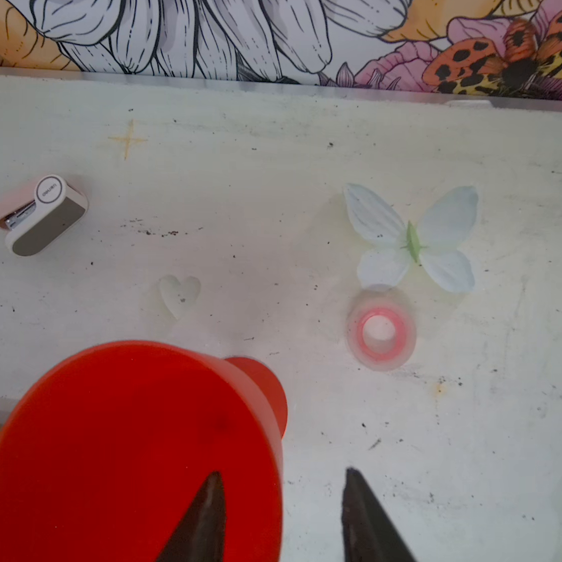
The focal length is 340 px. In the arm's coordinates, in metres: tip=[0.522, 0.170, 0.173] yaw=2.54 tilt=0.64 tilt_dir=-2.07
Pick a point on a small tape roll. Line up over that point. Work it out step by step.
Small tape roll: pixel (380, 332)
Where the gripper would land: (279, 490)
Error right in the image ≈ 0.064 m
Error up in the image ≈ 0.051 m
Image right, in the arm's axes = (cos(yaw), sin(yaw)) = (cos(2.54), sin(2.54)) = (-0.824, 0.566)
Image up, in the arm's axes = (-sin(yaw), cos(yaw)) = (-0.566, -0.824)
Move = error right × image right + error up × image up = 0.064 × (-0.824, 0.566) + 0.051 × (-0.566, -0.824) = (-0.082, -0.006) m
Goal = tip + move = (0.522, 0.170) + (-0.082, -0.006) = (0.440, 0.164) m
Distance to move = √((-0.082)² + (-0.006)²) = 0.082 m
Lined up before the move (within 0.02 m)? 0.082 ≥ 0.02, so no
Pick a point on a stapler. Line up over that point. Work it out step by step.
Stapler: pixel (45, 214)
Where the gripper would land: (279, 490)
Error right in the image ≈ -0.188 m
Error up in the image ≈ 0.134 m
Image right, in the arm's axes = (cos(yaw), sin(yaw)) = (cos(2.54), sin(2.54)) = (-0.824, 0.566)
Image up, in the arm's axes = (-sin(yaw), cos(yaw)) = (-0.566, -0.824)
Move = error right × image right + error up × image up = -0.188 × (-0.824, 0.566) + 0.134 × (-0.566, -0.824) = (0.079, -0.217) m
Goal = tip + move = (0.522, 0.170) + (0.079, -0.217) = (0.601, -0.047) m
Distance to move = √(0.079² + (-0.217)²) = 0.231 m
Lined up before the move (within 0.02 m)? 0.231 ≥ 0.02, so no
